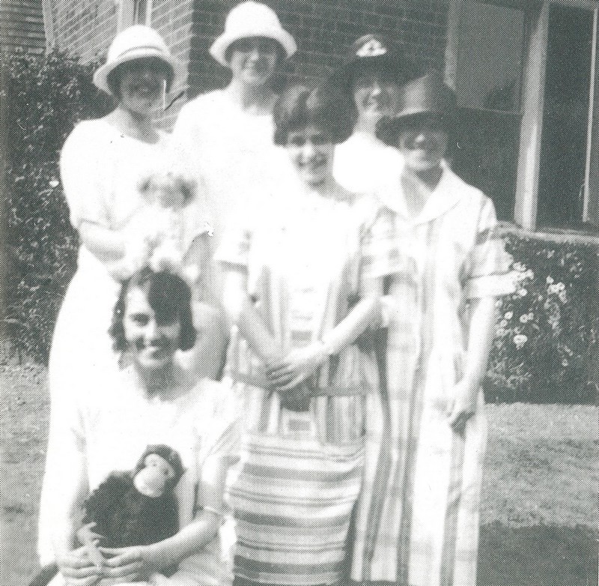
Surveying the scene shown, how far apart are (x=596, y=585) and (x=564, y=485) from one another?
0.49 m

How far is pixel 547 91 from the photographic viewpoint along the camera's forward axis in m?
4.04

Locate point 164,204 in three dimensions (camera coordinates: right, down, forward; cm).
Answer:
(-51, -33, 353)

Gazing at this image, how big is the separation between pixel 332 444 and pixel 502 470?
869 millimetres

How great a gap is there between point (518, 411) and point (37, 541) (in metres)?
2.06

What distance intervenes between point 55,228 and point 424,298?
4.77ft

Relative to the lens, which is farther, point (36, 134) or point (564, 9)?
point (564, 9)

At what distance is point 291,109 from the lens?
11.7 ft

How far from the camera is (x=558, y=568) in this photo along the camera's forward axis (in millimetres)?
4238

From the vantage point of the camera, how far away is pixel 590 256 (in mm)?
4293

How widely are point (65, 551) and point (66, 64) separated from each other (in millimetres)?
1843

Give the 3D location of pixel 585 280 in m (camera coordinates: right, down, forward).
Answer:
(1.30, -0.06, 4.28)

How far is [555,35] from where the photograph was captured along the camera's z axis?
4086 millimetres

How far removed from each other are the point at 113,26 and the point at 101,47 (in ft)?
0.30

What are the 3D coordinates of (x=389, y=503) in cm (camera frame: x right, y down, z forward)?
(36, 84, 375)

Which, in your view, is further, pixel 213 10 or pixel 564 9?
pixel 564 9

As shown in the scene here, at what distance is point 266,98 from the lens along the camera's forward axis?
3.57 meters

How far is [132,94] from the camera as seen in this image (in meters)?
3.51

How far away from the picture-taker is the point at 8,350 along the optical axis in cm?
370

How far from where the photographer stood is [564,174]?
4.15 meters
